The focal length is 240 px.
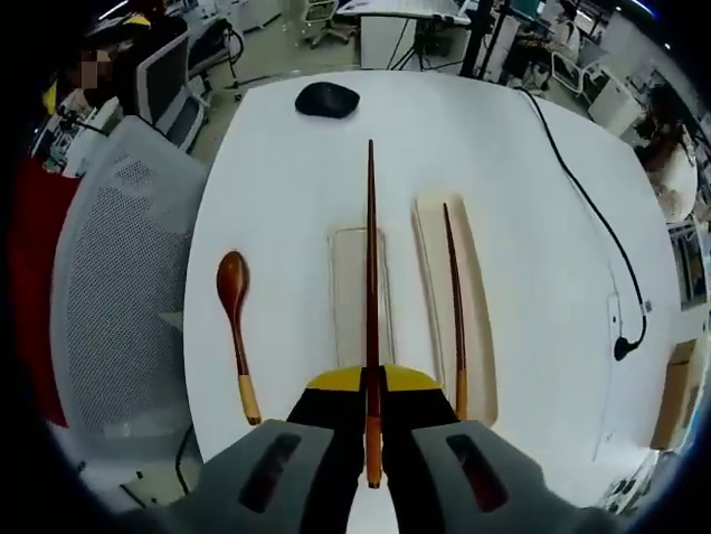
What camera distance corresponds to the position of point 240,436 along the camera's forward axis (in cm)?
18.5

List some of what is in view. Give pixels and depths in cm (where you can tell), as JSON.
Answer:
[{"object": "black cable", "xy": [594, 211]}, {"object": "wooden spoon", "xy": [235, 333], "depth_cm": 21.1}, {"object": "long tray", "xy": [481, 324], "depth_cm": 19.0}, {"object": "black mouse", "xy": [326, 100], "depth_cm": 27.4}, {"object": "shorter tray", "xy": [353, 292], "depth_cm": 22.0}, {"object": "grey mesh chair", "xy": [110, 301]}]

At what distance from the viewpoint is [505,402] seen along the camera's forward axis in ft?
0.585

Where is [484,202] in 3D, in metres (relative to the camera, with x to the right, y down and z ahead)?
(0.150, -0.075, 0.239)

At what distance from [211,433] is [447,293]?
307 mm

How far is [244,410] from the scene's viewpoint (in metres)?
0.189

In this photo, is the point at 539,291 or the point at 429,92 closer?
the point at 539,291

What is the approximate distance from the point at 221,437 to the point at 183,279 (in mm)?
210

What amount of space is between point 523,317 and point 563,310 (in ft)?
0.229

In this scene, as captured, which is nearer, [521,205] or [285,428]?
[285,428]

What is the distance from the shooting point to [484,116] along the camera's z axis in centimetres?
28.3

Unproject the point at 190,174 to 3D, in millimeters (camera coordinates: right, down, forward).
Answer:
(-240, -131, 261)

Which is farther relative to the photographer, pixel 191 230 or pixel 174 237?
pixel 191 230

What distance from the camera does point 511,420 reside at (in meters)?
0.171

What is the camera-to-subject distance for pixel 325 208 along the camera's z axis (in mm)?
247

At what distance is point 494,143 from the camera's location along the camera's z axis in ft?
0.869

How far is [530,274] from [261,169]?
35.1 cm

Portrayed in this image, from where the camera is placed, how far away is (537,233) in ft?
0.738
